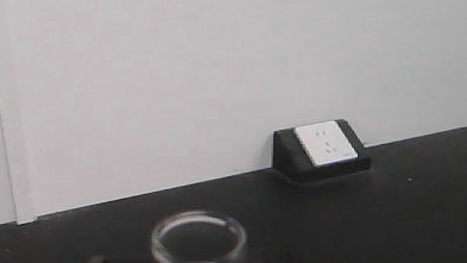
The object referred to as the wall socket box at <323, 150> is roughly 6.2 in long.
